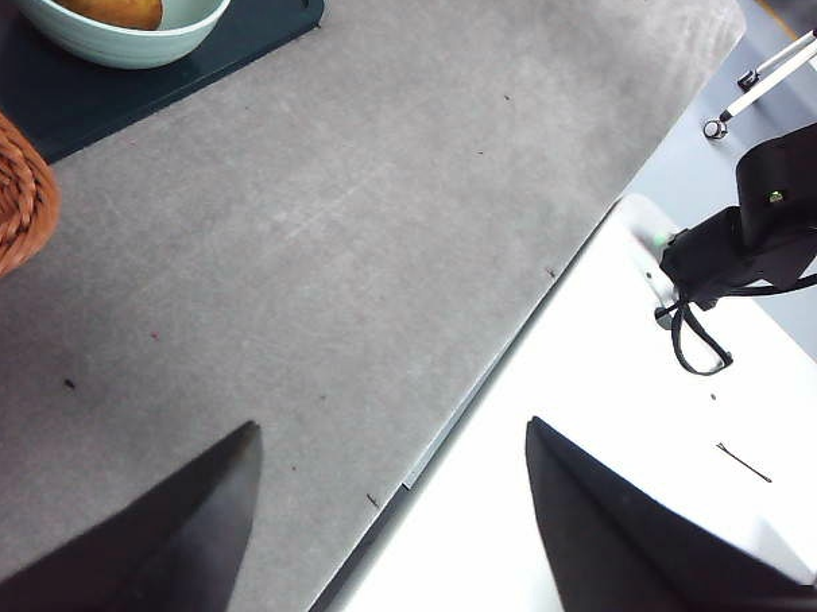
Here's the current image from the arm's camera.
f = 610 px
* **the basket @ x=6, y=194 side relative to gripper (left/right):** Left
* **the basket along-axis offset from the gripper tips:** 14 cm
